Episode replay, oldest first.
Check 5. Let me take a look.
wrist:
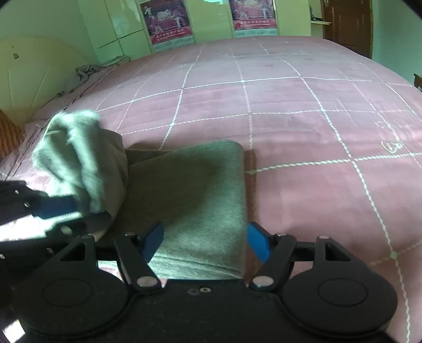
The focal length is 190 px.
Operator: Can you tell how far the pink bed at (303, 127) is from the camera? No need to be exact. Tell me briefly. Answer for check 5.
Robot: It's 12 inches away.
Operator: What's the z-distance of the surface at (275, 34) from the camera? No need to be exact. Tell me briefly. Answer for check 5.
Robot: Close to 52 inches.
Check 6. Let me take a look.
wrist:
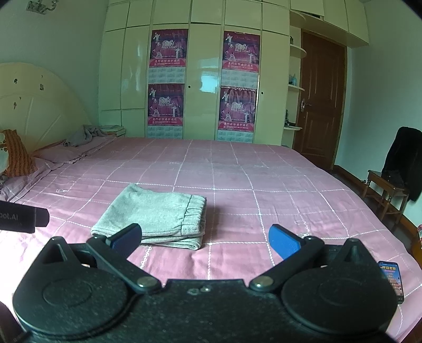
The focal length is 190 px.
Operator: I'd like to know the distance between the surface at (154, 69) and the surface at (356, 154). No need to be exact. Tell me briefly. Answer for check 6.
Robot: roughly 110 inches
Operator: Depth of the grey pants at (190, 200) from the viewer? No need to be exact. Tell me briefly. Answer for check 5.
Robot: 9 inches from the camera.
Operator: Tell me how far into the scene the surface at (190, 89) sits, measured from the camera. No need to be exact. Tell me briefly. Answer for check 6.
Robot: 73 inches, roughly.
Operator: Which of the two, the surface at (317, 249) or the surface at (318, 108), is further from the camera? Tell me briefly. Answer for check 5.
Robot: The surface at (318, 108), I'd say.
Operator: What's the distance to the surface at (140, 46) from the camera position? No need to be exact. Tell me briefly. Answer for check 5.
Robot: Estimated at 57 inches.
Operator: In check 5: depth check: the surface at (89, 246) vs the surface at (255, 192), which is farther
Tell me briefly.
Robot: The surface at (255, 192) sits farther back.
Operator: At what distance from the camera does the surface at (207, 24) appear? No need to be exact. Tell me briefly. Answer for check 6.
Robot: Estimated at 61 inches.
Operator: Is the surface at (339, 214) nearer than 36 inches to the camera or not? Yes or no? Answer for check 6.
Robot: Yes.
